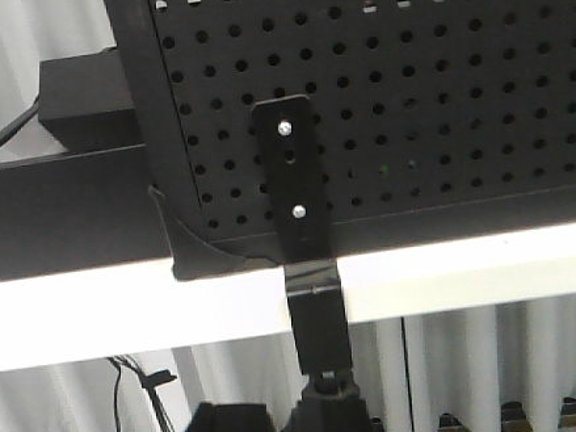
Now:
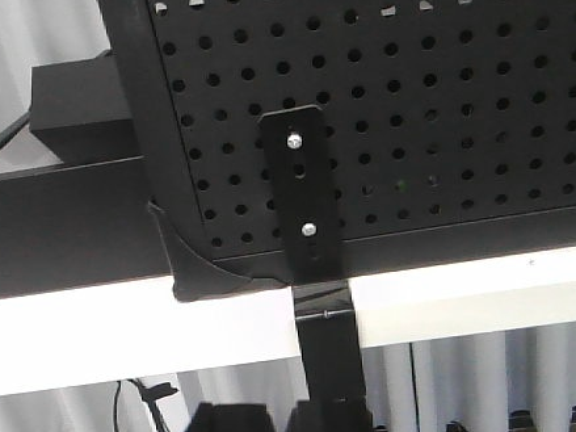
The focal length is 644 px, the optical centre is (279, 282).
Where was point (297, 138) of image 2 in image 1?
[287, 125]
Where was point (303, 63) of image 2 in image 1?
[292, 56]
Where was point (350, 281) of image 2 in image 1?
[338, 260]
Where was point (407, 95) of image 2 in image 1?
[387, 85]
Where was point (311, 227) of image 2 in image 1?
[301, 210]
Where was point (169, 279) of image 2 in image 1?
[169, 260]
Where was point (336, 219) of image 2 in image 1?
[324, 202]
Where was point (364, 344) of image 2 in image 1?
[351, 319]
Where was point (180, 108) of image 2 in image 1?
[179, 98]
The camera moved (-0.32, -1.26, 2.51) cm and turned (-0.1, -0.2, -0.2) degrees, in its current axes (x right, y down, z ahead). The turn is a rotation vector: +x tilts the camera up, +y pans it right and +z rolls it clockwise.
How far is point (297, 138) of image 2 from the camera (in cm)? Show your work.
In image 1: (287, 125)
Lens distortion: small
With the camera's turn undone = (287, 125) rotated by (0.1, 0.2, 0.2) degrees = (290, 124)
Parallax in y = 124 - 138 = -14 px
Pixels from centre = 124 - 282 = -158 px
Depth = (focal length × move down - pixels from centre × move ahead) / parallax = (644 × (-1.26) - (-158) × 2.51) / (-14) = (-811.44 - (-396.58)) / (-14) = -414.86 / (-14) = 29.6 cm
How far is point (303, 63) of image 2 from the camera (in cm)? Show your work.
In image 1: (292, 56)
Lens distortion: small
With the camera's turn undone = (292, 56) rotated by (0.1, 0.2, 0.2) degrees = (295, 55)
Parallax in x = 295 - 303 = -8 px, too small to triangulate
Depth by eye ≈ 28.9 cm
